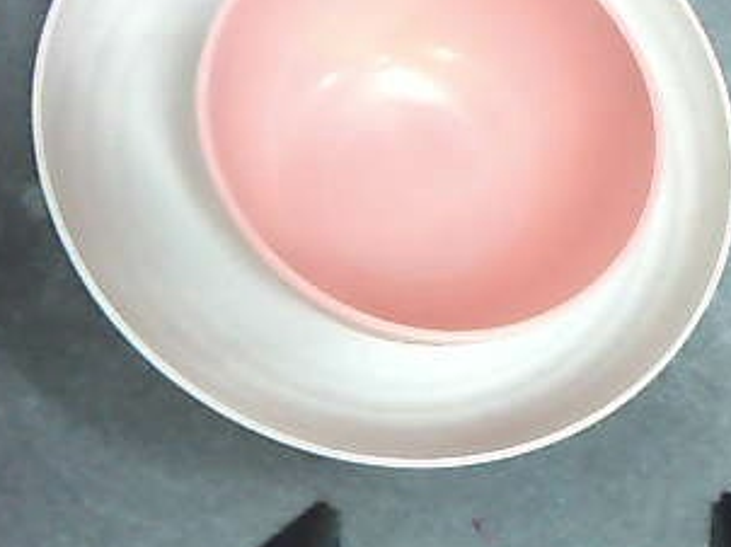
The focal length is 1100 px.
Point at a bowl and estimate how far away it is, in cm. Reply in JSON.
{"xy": [427, 114], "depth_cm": 33.9}
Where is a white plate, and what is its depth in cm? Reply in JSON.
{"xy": [153, 243], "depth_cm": 29.2}
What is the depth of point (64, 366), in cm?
29.0
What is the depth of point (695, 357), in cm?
34.7
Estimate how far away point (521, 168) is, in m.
0.336
